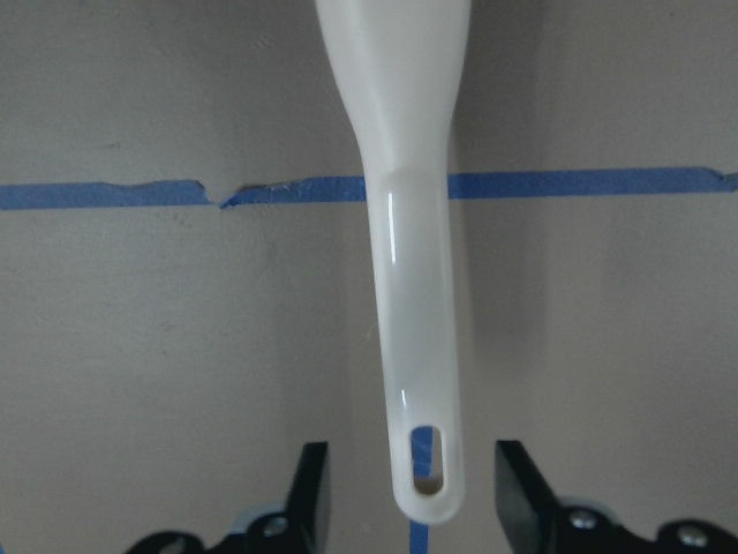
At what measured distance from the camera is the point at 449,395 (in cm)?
15.1

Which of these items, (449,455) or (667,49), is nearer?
(449,455)

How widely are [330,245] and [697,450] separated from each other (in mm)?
200

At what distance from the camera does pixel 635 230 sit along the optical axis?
0.672 feet

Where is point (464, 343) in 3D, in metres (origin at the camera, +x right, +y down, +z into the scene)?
(0.040, 0.028, 0.229)

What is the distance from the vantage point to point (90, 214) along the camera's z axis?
20.8 centimetres

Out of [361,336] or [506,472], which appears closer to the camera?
[506,472]

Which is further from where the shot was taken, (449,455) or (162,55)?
(162,55)

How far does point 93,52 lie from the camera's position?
0.181 meters

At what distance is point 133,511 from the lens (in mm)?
281

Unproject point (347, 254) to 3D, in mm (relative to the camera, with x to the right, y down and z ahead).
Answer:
(-9, -10, 212)

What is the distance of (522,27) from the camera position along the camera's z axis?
0.174 meters

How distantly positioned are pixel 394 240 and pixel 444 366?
0.128 feet

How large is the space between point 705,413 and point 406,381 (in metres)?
0.172

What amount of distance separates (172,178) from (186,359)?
82mm

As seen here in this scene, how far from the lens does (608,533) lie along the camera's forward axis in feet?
0.349

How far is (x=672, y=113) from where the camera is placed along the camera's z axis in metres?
0.186

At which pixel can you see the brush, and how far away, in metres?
[418,312], 0.152 metres
